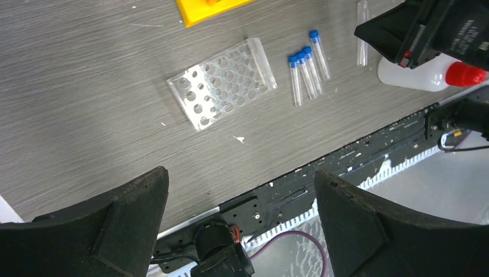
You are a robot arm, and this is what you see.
Suppose you drive the end effector forward by 500 mm. Would you still come up short of the white squeeze bottle?
Answer:
no
how much distance between gripper fingers and the lid at <466, 75>
[millimetres] Tell me briefly.
Answer:
The distance from the fingertips to the lid at <466, 75> is 374 mm.
Operator check: the white squeeze bottle left or right of TCP? Tell me briefly.
Answer:
Relative to my fingers, the white squeeze bottle is on my right.
